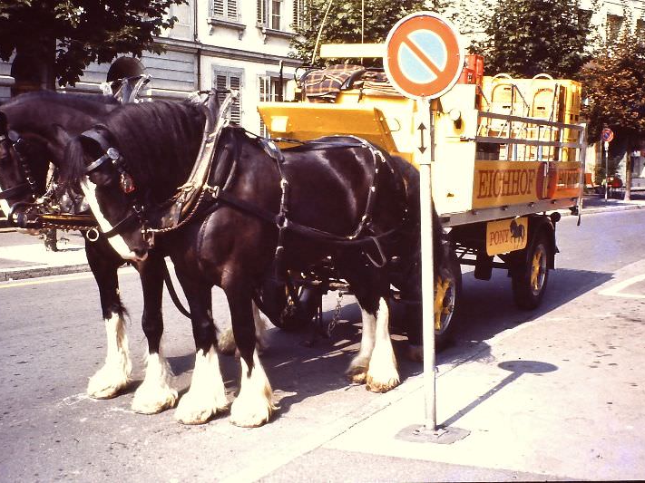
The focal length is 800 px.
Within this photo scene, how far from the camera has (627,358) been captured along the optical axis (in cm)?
638

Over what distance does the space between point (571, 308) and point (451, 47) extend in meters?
4.97

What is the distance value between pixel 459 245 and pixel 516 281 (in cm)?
100

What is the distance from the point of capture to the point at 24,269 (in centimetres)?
1127

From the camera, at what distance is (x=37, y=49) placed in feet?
46.0

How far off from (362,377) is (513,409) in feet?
4.01

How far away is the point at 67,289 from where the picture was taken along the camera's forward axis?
33.0 ft

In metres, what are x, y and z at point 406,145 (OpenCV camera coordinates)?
(0.79, -0.90, 7.51)

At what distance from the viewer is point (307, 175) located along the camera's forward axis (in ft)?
17.3

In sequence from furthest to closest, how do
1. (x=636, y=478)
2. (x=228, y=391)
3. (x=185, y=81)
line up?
(x=185, y=81)
(x=228, y=391)
(x=636, y=478)

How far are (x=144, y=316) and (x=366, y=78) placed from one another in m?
3.62

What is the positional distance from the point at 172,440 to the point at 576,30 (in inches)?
945

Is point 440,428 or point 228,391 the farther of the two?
point 228,391

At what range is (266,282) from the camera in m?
5.21

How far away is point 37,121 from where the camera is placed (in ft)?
16.3

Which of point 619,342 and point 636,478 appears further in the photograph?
point 619,342

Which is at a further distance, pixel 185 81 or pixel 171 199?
pixel 185 81

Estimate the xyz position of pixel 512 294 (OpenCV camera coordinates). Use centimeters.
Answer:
(231, 64, 979)

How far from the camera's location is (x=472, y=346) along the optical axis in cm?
692

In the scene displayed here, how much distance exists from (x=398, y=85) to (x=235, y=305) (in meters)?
1.60

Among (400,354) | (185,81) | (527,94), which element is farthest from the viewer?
(185,81)

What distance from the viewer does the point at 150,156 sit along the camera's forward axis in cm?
455

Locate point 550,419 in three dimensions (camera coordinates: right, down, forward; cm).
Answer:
(136, 106, 479)
